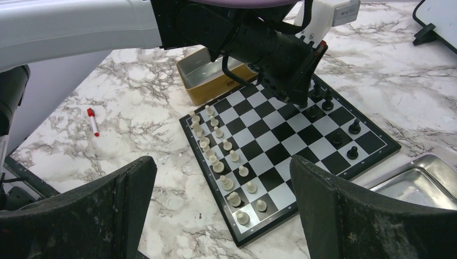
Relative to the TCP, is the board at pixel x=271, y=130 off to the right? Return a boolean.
true
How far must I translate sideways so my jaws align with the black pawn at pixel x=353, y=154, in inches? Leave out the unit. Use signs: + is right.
7.5
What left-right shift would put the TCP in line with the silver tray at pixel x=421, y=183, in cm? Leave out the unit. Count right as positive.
27.0
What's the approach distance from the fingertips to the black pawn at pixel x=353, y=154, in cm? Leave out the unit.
11.6
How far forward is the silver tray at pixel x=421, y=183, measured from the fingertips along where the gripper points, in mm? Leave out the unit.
68
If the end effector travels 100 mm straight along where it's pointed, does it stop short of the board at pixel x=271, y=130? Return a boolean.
true
